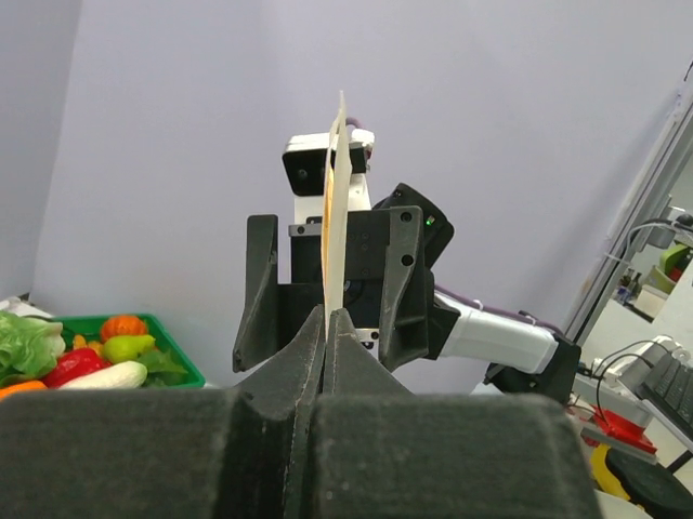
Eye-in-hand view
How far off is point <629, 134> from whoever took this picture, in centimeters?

About 68.3 cm.

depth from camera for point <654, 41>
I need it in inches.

Somewhere near 25.6 in.

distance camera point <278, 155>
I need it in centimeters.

About 77.3 cm from the camera.

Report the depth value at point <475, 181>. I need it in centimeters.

The depth is 73.4 cm.

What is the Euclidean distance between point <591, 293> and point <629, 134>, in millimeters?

Looks like 268 mm.

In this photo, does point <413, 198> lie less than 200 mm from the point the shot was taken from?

no

